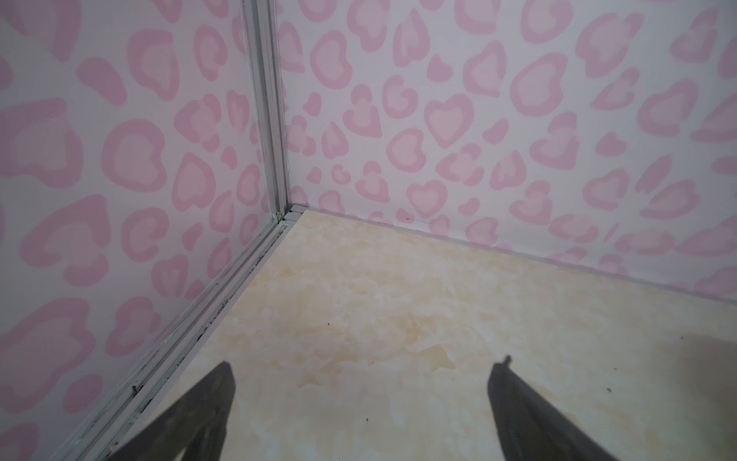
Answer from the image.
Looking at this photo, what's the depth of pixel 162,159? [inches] 11.8 inches.
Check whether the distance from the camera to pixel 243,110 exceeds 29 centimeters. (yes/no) Yes.
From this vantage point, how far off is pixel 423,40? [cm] 36.2 centimeters.
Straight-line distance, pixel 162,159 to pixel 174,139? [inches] 1.1 inches.
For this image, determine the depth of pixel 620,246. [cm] 43.8 centimeters.
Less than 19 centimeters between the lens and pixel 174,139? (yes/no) No.
